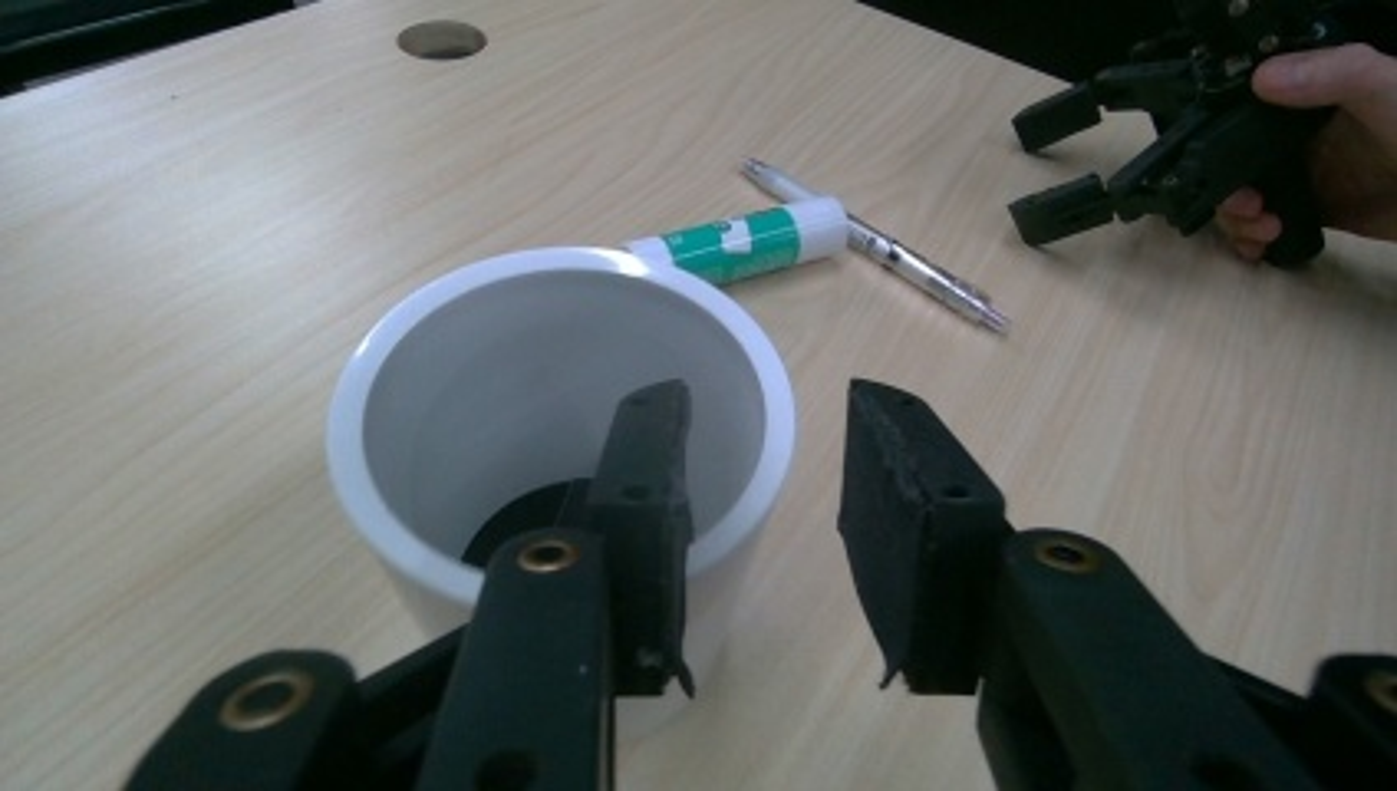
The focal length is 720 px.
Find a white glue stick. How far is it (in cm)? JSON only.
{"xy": [749, 245], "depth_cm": 28.7}
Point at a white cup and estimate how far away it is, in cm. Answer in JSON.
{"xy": [495, 367], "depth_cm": 17.7}
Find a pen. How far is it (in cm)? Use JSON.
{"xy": [957, 294], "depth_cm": 30.3}
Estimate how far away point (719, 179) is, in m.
0.352
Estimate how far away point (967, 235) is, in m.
0.345
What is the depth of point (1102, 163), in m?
0.399
